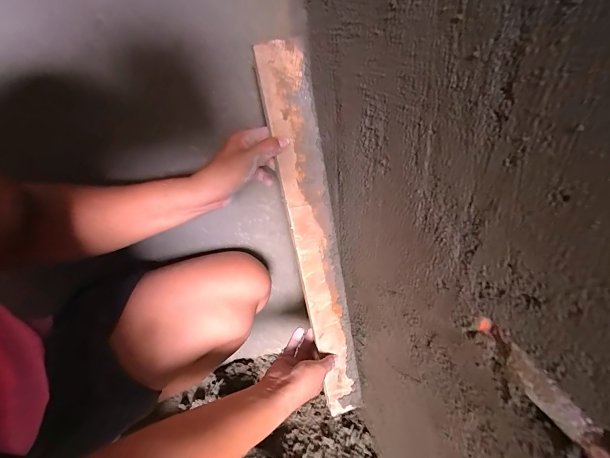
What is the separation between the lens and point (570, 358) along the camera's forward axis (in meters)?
0.17

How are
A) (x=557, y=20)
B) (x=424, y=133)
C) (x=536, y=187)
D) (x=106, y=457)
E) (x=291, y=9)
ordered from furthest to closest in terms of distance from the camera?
1. (x=291, y=9)
2. (x=106, y=457)
3. (x=424, y=133)
4. (x=536, y=187)
5. (x=557, y=20)

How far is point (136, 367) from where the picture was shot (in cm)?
41.3

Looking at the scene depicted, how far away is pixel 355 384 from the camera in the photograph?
1.814 feet

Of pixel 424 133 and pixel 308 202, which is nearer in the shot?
pixel 424 133

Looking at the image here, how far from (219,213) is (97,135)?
0.21 m

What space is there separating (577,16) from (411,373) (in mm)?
343

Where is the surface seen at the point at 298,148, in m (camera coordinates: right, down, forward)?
(-0.008, -0.108, 0.406)

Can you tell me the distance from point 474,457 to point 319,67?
484 mm

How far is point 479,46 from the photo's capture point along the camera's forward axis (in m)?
0.17

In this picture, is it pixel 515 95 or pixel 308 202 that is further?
pixel 308 202

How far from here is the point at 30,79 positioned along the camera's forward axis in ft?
1.36

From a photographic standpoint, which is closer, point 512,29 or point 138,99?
point 512,29

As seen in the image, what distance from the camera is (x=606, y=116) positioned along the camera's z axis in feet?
0.41

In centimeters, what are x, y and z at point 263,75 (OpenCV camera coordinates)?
(-5.0, -18.8, 37.4)

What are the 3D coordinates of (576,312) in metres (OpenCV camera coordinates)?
(0.142, 0.044, 0.156)

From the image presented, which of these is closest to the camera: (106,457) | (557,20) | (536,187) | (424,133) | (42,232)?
(557,20)

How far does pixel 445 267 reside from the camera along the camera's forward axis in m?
0.25

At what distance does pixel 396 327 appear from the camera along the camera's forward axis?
369 mm

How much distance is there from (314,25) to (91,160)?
0.38 metres

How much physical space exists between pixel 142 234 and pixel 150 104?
197 mm

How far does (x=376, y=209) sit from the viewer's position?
35.3cm

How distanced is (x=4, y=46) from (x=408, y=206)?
1.758ft
